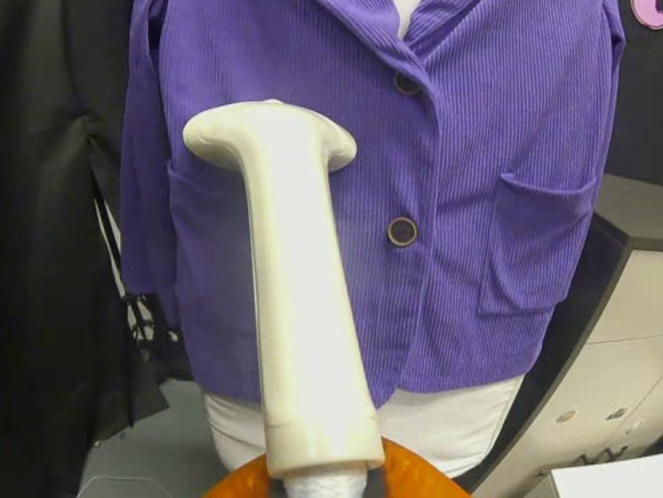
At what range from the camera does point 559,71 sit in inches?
12.77

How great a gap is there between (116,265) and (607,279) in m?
1.13

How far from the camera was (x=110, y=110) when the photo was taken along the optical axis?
0.92 m

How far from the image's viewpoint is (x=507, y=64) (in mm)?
320

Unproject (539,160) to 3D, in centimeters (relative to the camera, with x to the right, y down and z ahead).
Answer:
(18.6, -9.3, 35.5)

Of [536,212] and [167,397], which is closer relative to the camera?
[536,212]

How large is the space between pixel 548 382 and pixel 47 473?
122.5cm

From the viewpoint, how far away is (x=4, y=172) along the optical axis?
72.8 cm

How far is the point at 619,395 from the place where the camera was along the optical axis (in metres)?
0.59

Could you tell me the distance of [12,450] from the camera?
0.73m

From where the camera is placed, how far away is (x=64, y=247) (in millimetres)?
930

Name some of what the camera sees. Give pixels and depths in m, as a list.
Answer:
- cream-white plastic garment steamer (302, 306): 0.143 m
- grey drawer cabinet (655, 319): 0.486 m
- purple corduroy jacket (388, 119): 0.322 m

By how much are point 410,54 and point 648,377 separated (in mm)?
695

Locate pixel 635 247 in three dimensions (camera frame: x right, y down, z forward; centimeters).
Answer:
(34.3, -0.7, 40.8)

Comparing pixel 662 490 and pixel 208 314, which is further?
pixel 662 490

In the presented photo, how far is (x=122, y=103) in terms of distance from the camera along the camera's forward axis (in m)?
0.93

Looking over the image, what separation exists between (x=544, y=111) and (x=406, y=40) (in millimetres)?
141

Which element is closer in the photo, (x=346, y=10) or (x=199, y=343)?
(x=346, y=10)
